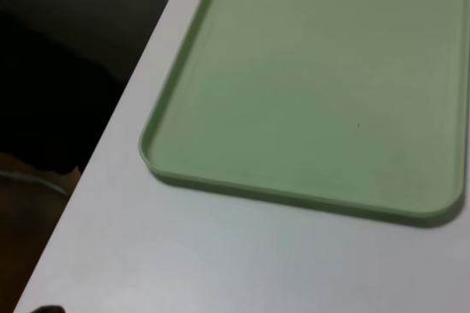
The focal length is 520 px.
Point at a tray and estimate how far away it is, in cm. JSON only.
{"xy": [327, 105], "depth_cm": 41.2}
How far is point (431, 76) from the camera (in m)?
0.42
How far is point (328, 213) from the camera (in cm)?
36.9
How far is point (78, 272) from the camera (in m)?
0.36
